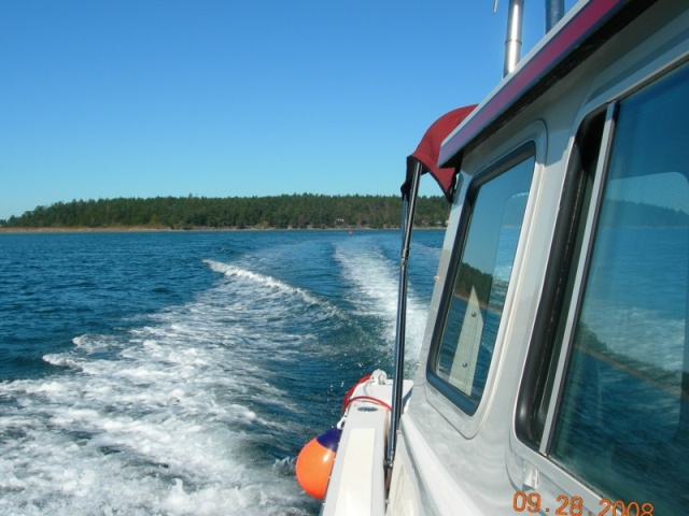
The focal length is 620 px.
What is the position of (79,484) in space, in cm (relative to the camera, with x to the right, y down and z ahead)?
(-192, 164, 449)

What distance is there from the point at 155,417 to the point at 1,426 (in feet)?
4.47

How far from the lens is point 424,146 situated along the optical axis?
2.64m

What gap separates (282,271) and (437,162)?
19.3 m

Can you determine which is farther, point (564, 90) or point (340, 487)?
point (340, 487)

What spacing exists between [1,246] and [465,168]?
83.2 meters

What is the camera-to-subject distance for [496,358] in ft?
5.26

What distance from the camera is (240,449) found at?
523 cm

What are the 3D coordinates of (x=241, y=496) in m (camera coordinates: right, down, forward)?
(-0.72, 1.67, 4.36)

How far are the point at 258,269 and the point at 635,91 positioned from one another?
22133 mm

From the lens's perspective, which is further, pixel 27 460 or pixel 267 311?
pixel 267 311

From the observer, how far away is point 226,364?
8258mm

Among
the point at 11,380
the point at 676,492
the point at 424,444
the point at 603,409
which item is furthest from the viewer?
the point at 11,380

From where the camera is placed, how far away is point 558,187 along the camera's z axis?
1410 millimetres

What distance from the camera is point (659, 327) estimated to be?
3.63 ft

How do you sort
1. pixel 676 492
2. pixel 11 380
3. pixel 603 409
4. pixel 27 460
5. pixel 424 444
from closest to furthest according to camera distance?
pixel 676 492, pixel 603 409, pixel 424 444, pixel 27 460, pixel 11 380

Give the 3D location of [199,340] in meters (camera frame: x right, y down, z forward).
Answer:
(-2.34, 1.33, 10.06)

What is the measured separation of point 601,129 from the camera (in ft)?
4.24

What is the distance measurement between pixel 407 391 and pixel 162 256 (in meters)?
38.4

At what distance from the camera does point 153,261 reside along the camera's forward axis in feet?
115

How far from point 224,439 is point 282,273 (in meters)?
15.3

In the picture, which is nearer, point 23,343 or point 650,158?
point 650,158

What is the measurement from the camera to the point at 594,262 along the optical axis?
128cm
